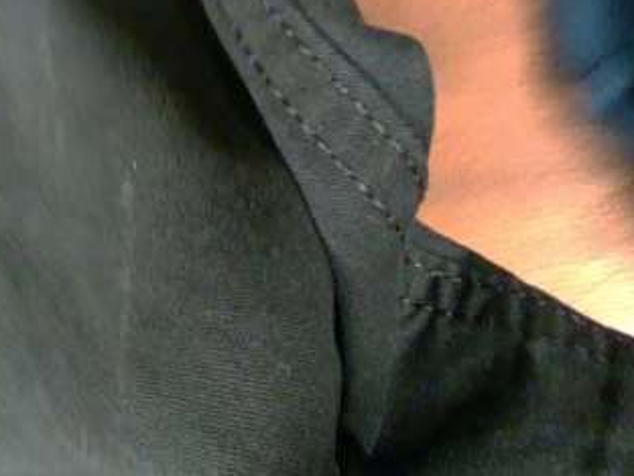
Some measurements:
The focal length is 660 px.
The camera is separated from point (446,121) by 7.7 inches.
In the real scene, point (437,21) and point (504,171) are separated by 1.9 inches, point to point.
Point (504,171) lies at roughly 7.7 inches from the camera.
From where the picture was taken, point (494,17) is about 7.3 inches away.
Measured from the camera, point (584,84) is 7.0 inches away.
